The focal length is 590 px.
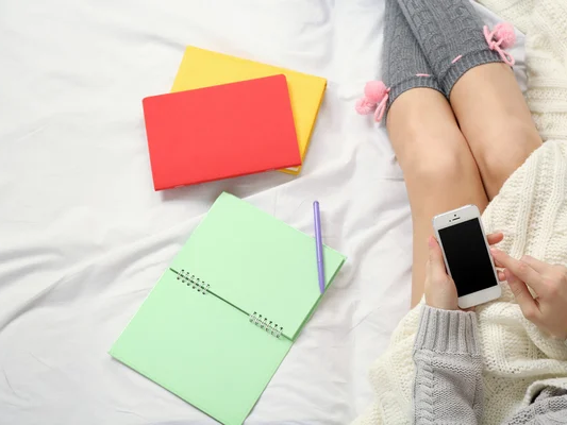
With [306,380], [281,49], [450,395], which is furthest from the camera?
[281,49]

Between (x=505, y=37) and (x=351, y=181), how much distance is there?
33 centimetres

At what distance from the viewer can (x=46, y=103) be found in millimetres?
958

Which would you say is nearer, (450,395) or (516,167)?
(450,395)

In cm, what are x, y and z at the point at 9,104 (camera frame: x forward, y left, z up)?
(96, 44, 17)

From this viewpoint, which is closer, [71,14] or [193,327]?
[193,327]

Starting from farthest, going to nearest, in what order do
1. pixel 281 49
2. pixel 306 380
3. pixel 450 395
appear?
pixel 281 49 → pixel 306 380 → pixel 450 395

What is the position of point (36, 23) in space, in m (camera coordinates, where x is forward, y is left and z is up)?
(1.00, 0.41, 0.32)

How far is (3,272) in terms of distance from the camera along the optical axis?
86 centimetres

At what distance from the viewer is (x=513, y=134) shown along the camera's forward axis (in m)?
0.83

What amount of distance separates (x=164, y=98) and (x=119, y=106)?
79 mm

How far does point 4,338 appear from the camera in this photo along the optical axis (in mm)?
844

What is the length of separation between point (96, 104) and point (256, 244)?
35cm

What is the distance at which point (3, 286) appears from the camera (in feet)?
2.83

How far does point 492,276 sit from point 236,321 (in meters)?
0.35

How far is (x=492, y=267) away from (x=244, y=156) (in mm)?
393

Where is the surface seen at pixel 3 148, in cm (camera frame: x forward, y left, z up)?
(93, 44, 10)

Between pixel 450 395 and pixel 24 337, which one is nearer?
pixel 450 395

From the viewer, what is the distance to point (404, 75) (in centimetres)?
93

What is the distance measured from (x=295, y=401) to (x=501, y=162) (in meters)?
0.44

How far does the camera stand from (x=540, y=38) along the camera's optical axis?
3.10ft

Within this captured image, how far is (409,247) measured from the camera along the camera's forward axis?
873 millimetres

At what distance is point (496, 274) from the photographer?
730mm
